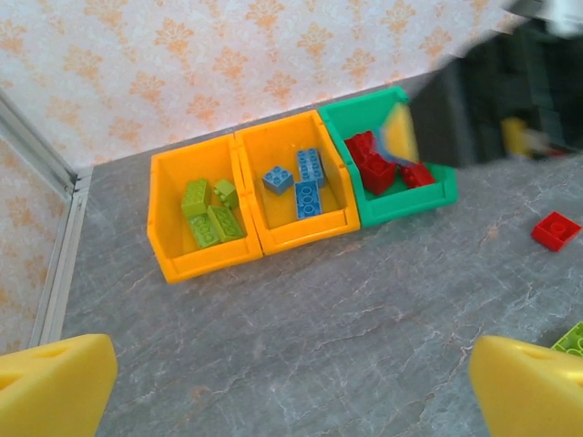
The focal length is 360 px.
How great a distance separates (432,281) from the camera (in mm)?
401

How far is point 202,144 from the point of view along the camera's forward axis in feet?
1.626

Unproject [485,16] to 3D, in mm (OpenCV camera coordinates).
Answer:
(344, -350, 613)

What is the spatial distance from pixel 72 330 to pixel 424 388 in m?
0.413

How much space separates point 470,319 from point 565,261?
12.9 cm

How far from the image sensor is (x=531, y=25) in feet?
0.522

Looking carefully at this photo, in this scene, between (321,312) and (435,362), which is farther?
(321,312)

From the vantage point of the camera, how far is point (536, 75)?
6.29 inches

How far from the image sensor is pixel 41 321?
0.495 metres

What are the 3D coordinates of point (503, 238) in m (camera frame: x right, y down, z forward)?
(0.253, 0.023, 0.417)

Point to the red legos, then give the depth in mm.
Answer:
(373, 164), 467 mm

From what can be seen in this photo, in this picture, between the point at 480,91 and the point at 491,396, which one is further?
the point at 480,91

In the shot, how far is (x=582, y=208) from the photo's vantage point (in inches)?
16.62

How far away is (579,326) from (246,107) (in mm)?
558

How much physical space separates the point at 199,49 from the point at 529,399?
60.1cm

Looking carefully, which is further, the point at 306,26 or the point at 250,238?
the point at 306,26

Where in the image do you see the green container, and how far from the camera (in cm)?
(405,203), 42.4 cm

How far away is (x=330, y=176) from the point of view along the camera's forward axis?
47.1 cm

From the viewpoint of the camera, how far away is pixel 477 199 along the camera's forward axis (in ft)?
1.496
